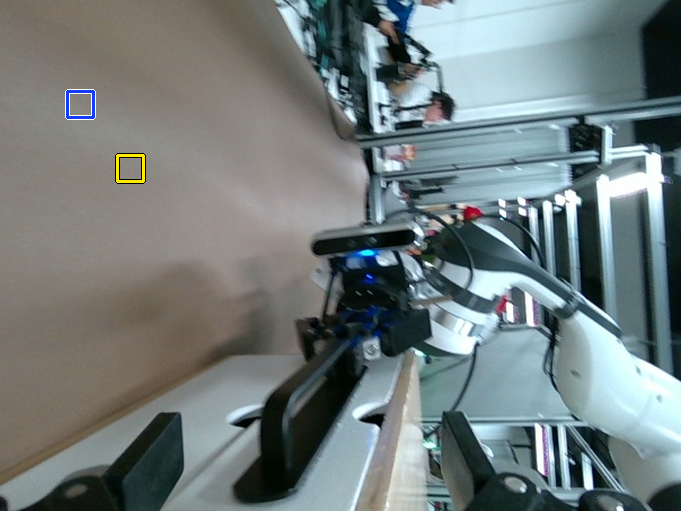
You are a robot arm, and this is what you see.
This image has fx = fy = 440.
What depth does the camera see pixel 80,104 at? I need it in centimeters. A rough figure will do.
Approximately 30 cm
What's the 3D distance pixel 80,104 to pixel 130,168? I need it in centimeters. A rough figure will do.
Approximately 6 cm
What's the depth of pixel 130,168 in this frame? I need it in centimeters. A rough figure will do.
Approximately 35 cm
